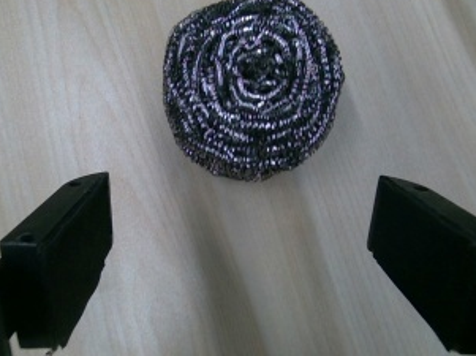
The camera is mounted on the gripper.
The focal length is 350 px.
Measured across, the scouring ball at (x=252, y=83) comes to 5.6 centimeters.
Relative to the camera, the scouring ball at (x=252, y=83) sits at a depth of 10.1 centimeters.
